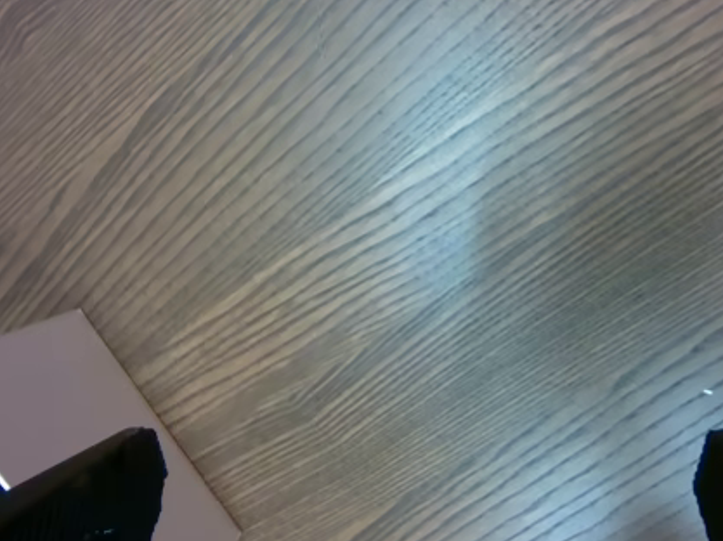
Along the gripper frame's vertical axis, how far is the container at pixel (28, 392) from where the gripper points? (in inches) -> 4.9 down
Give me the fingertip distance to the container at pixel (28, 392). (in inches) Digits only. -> 12.0
